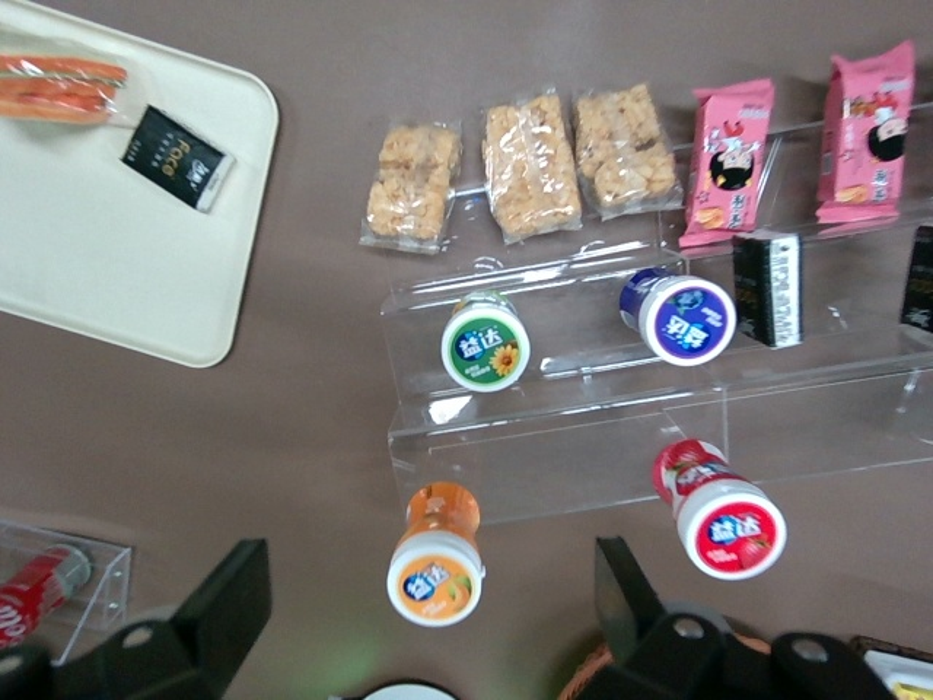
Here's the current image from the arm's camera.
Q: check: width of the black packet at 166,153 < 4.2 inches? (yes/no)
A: yes
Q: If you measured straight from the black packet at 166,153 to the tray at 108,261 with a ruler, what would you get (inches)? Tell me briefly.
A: The distance is about 4.9 inches.
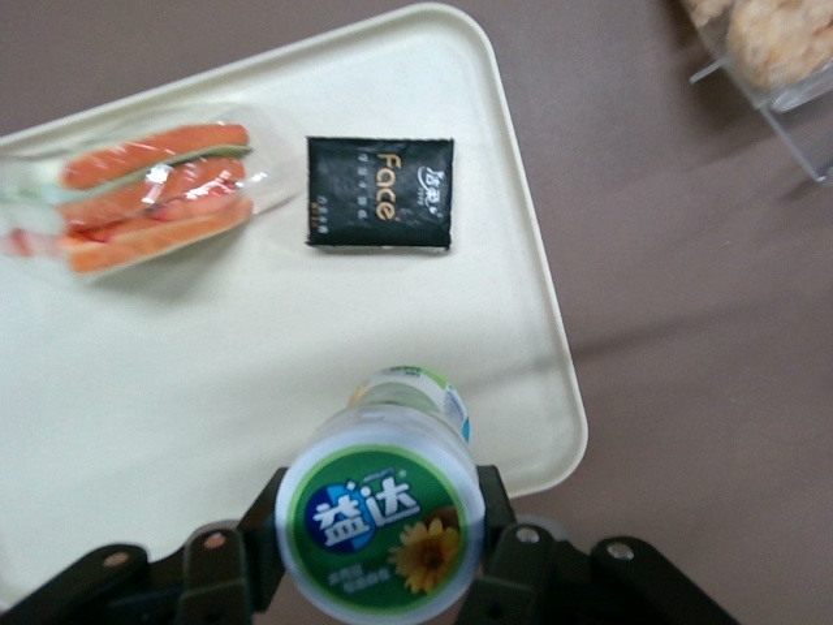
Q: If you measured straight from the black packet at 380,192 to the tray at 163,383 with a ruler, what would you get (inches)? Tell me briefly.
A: The distance is about 6.8 inches.
